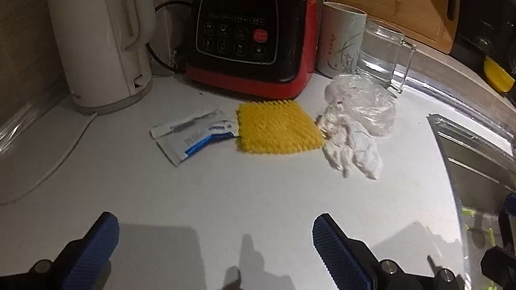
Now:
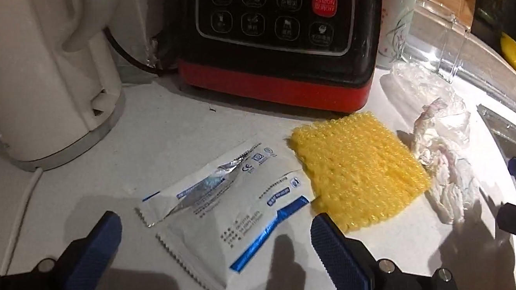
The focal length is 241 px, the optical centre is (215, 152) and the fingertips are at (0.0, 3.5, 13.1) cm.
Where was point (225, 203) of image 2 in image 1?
[191, 129]
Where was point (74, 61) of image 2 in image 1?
[129, 57]
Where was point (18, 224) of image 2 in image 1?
[70, 150]
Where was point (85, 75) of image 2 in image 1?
[133, 65]
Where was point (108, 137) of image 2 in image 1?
[140, 101]
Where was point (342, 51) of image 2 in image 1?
[271, 62]
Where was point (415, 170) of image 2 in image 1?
[311, 131]
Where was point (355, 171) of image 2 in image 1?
[268, 127]
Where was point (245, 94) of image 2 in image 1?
[219, 85]
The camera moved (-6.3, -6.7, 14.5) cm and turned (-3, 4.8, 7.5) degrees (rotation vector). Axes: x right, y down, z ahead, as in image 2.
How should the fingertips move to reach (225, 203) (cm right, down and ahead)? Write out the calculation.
Match in image 1: (191, 129)
Lens distortion: small
Corrected for the turn = (191, 129) rotated by (3, -4.8, -7.5) degrees = (167, 121)
Parallax in y = 121 - 203 = -82 px
Pixels from centre = 121 - 152 = -31 px
Depth = (focal length * move down - pixels from centre * move ahead) / parallax = (241 * (-6.7) - (-31) * 14.5) / (-82) = (-1614.7 - (-449.5)) / (-82) = -1165.2 / (-82) = 14.2 cm
Right of the camera = (x - centre x) * depth / focal length = (225 - 215) * 14.2 / 241 = 0.6 cm
Down from the camera = (y - centre y) * depth / focal length = (203 - 152) * 14.2 / 241 = 3.0 cm
From the fingertips = (right, down, depth) - fingertips = (0.6, 3.0, 14.2) - (0.0, 3.5, 13.1) = (0.6, -0.5, 1.1) cm
Between the fingers? maybe
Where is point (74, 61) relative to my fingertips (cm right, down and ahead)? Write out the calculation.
Match in image 1: (129, 57)
Lens distortion: too large to triangulate
Depth by eye ~ 14.5 cm
Right of the camera ~ -10.3 cm
Down from the camera ~ -6.7 cm
From the fingertips = (right, down, depth) - fingertips = (-10.3, -6.7, 14.5) - (0.0, 3.5, 13.1) = (-10.3, -10.2, 1.4) cm
Between the fingers? no
